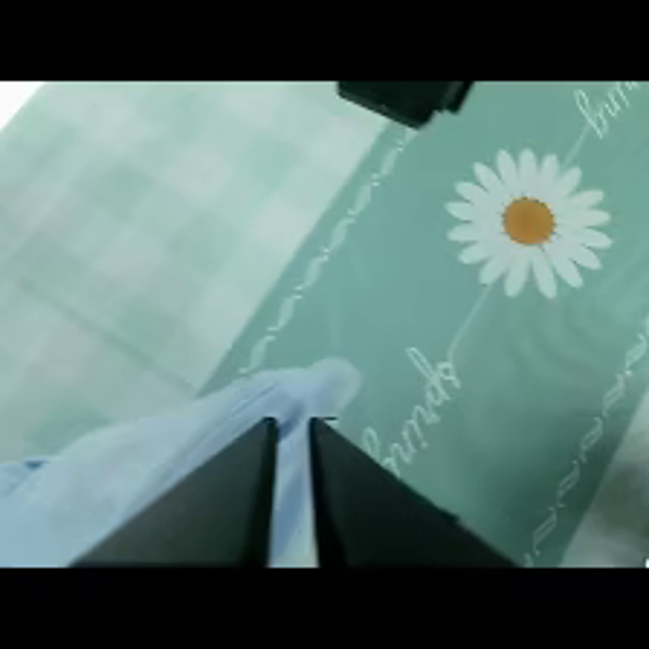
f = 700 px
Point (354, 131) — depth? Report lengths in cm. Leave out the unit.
53.5

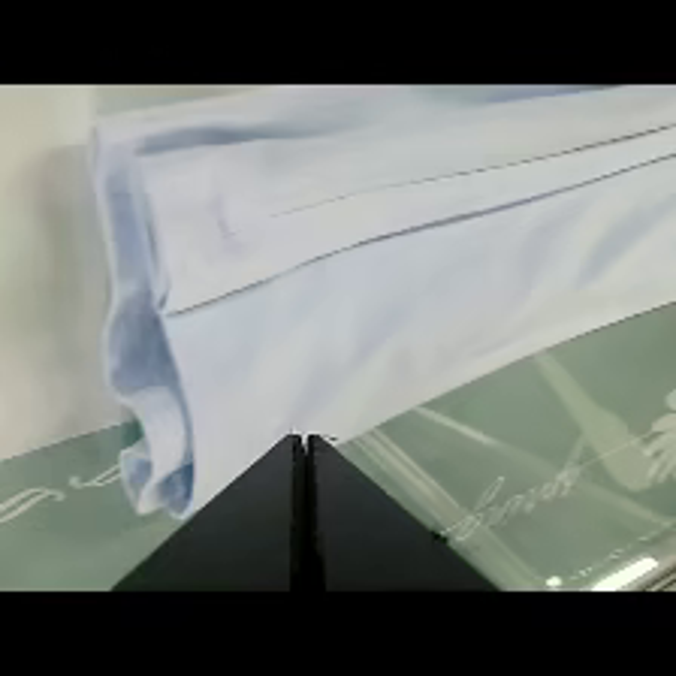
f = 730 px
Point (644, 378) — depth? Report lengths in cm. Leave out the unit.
44.6

